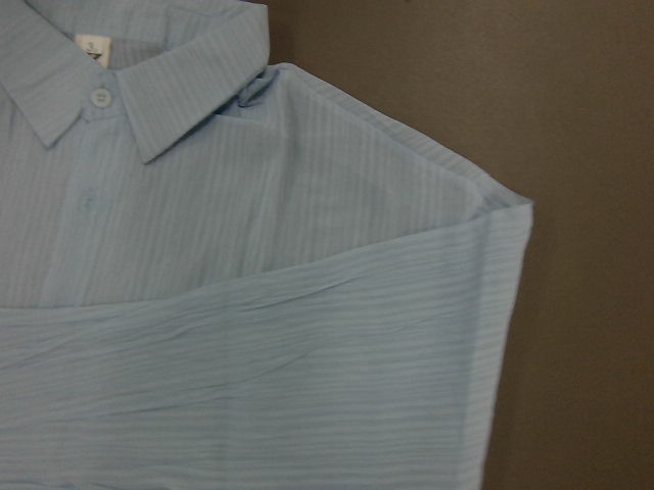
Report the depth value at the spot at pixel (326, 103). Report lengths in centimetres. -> 30.5 centimetres.
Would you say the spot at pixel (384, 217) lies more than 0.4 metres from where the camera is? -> No.
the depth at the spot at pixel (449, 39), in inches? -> 12.1 inches.
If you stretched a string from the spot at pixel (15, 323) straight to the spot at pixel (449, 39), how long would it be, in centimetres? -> 32.9 centimetres.
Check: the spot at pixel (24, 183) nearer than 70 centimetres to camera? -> Yes.
